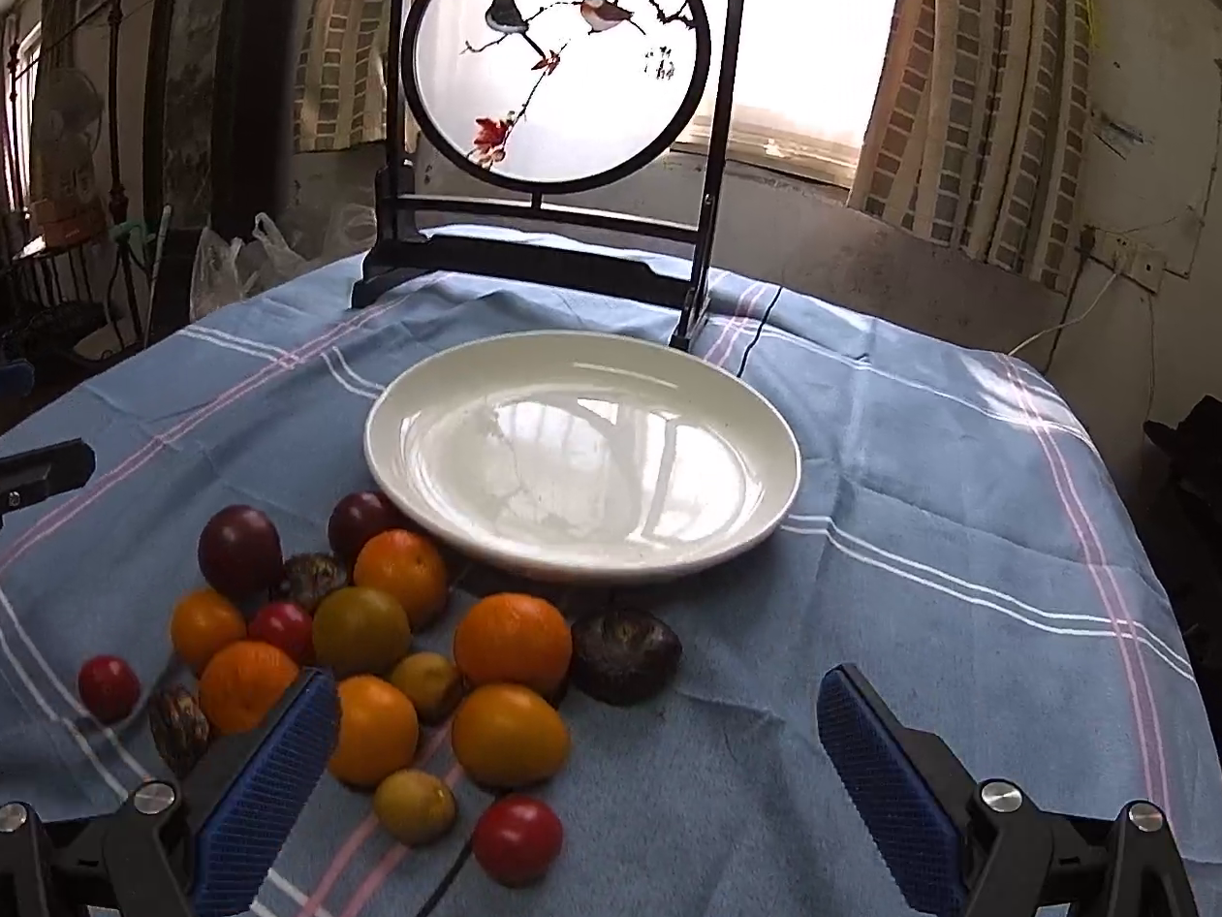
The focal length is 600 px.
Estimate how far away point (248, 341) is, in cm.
47.8
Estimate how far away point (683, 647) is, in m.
0.255
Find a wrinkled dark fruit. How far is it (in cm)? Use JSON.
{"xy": [627, 654], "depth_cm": 23.1}
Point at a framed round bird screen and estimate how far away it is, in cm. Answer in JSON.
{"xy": [559, 39], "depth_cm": 42.9}
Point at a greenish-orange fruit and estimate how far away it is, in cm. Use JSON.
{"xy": [362, 627], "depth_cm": 21.3}
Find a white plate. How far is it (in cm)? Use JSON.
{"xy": [753, 417], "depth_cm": 38.5}
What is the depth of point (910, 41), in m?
0.664
